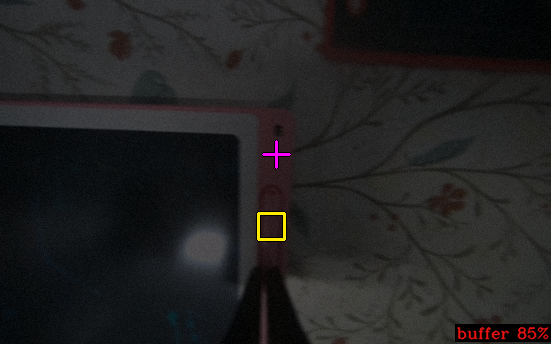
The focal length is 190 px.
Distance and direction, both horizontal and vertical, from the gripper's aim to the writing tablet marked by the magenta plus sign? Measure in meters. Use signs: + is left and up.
[-0.003, 0.055]
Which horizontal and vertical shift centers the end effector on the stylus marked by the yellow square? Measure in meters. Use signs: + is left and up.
[-0.001, 0.025]
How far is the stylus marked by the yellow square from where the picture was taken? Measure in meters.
0.090
